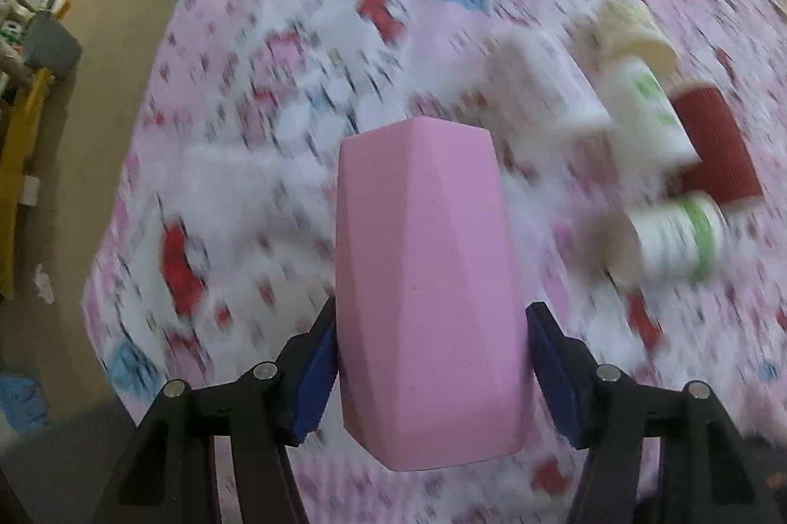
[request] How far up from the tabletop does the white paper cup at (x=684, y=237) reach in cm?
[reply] The white paper cup at (x=684, y=237) stands 7 cm high.
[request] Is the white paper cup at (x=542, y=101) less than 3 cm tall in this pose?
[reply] No
